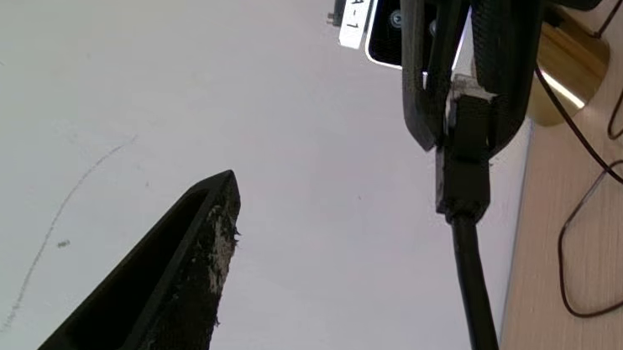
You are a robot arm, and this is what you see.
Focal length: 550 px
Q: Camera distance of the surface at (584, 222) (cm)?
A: 47.8 cm
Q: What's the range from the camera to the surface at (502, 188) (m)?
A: 0.582 m
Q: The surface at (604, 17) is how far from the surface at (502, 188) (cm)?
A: 24.3 cm
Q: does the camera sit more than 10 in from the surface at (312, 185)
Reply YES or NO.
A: YES
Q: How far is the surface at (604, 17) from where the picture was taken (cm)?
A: 61.1 cm
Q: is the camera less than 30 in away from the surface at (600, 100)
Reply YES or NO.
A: YES
